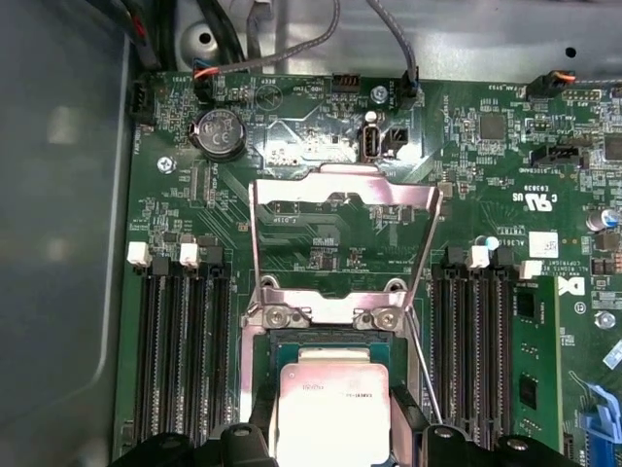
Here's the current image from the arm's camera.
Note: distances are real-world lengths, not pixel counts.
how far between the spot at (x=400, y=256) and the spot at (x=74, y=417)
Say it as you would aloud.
fourteen centimetres
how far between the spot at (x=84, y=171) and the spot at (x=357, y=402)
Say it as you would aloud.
thirteen centimetres
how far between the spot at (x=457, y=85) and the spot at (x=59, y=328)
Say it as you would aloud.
nineteen centimetres
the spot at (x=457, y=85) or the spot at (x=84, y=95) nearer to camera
the spot at (x=84, y=95)
